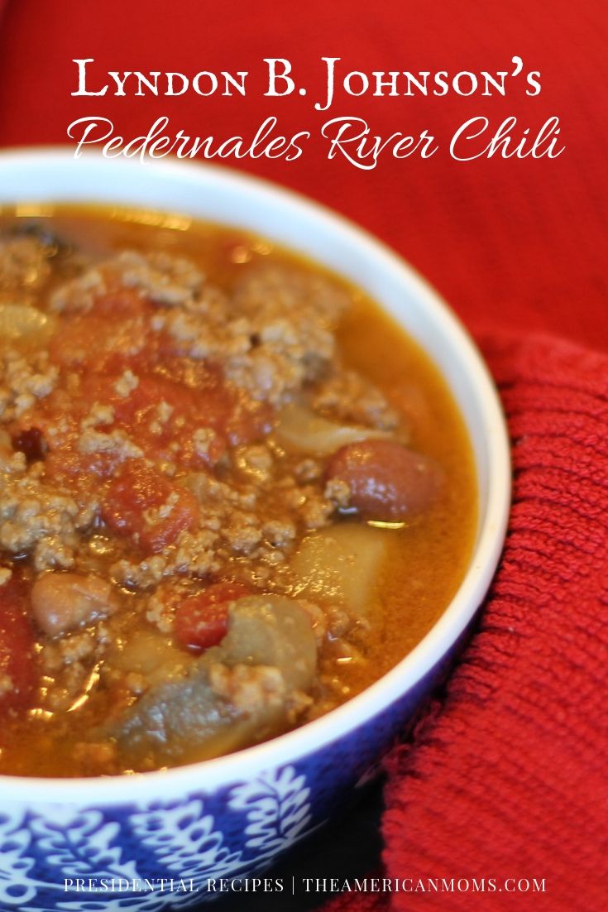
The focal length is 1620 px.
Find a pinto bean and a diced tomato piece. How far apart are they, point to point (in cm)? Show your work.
Pinto bean: at (385, 479), depth: about 22.4 cm
Diced tomato piece: at (148, 506), depth: about 21.6 cm
Difference across the image: about 3.2 cm
Depth difference = 22.4 - 21.6 = 0.8 cm
Total distance = sqrt(difference across the image^2 + depth difference^2) = sqrt(3.2^2 + 0.8^2) = 3.3 cm
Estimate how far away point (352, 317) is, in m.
0.253
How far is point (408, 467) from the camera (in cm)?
22.6
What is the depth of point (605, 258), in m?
0.278
